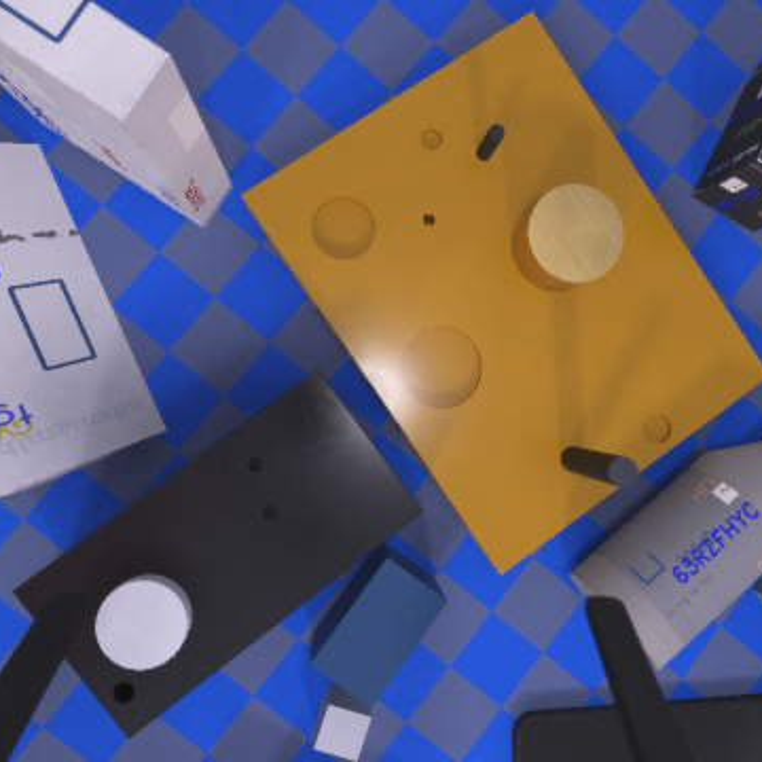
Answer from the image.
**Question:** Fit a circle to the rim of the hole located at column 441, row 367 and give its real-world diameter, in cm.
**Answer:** About 3.9cm

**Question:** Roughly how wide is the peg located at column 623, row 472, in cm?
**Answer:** About 1.2cm

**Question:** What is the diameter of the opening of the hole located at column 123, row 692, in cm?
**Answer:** About 0.8cm

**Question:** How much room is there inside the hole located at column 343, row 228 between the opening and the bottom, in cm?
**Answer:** About 0.5cm

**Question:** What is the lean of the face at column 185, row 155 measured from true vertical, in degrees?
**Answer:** About 0 deg

